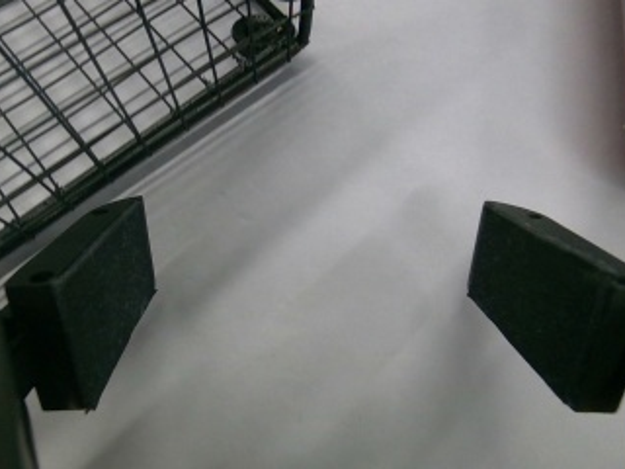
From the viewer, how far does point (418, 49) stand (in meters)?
0.145

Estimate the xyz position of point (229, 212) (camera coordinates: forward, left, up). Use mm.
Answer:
(122, 24, 7)

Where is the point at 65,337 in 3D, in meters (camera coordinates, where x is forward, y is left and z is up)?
(0.064, 0.039, -0.016)

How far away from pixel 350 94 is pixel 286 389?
92mm

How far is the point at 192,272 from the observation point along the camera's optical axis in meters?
0.116

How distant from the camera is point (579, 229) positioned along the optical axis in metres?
0.128

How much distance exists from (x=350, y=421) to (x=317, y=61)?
0.110 m

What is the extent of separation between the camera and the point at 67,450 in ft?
0.326

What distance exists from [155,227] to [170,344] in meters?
0.034

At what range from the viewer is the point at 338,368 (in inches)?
4.36

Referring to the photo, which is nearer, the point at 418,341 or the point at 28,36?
the point at 418,341

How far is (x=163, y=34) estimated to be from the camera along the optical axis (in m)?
0.139

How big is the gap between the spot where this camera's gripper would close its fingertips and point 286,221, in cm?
1.6

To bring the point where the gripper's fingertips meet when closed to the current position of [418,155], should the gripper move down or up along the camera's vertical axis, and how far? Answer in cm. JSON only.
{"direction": "up", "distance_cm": 2.0}

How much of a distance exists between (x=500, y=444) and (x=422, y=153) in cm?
8.2

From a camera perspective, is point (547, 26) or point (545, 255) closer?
point (545, 255)

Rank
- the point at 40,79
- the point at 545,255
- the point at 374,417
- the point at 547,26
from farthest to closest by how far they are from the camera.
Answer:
the point at 547,26 > the point at 40,79 > the point at 374,417 > the point at 545,255

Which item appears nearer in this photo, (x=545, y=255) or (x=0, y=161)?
(x=545, y=255)

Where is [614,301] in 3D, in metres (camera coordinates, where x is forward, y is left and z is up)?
(0.068, -0.046, -0.010)

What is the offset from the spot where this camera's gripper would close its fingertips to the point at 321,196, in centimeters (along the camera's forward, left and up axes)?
(1.8, -0.5, 0.7)

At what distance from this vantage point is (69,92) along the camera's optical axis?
5.15 inches

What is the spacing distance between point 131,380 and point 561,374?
95mm

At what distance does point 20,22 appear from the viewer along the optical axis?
0.136m

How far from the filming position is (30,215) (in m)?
0.112

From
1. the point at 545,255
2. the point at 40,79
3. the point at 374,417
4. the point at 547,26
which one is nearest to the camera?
the point at 545,255

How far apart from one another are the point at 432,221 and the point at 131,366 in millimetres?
92

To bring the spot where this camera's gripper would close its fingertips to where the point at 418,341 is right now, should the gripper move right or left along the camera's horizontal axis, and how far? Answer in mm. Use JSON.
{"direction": "right", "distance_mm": 31}
